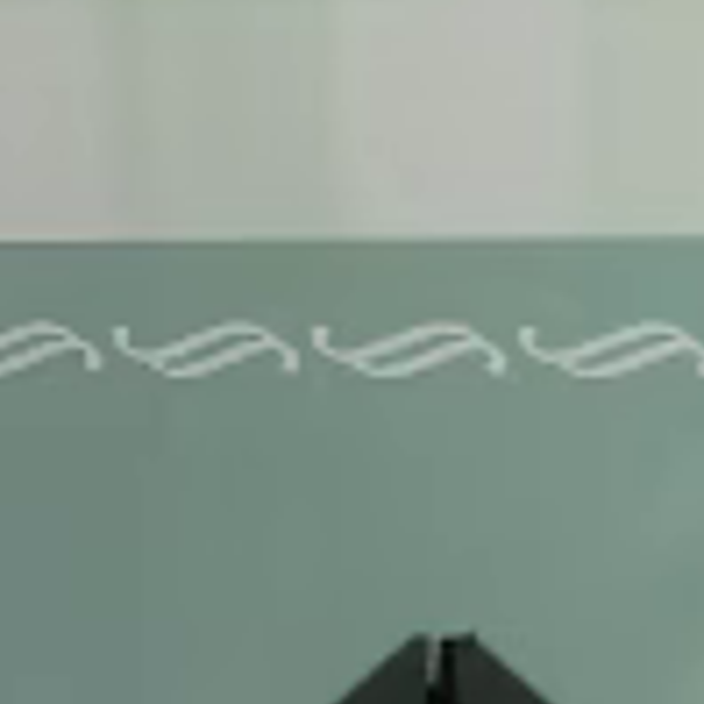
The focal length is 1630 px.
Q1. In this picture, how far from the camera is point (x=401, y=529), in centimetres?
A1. 30.2 centimetres

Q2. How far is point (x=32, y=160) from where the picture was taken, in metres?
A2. 0.296 metres

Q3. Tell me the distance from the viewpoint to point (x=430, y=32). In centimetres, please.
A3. 28.0 centimetres

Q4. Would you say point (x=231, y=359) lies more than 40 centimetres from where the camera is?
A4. No

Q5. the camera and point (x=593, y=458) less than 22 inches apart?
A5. Yes

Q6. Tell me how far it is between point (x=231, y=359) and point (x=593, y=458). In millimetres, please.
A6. 68 millimetres

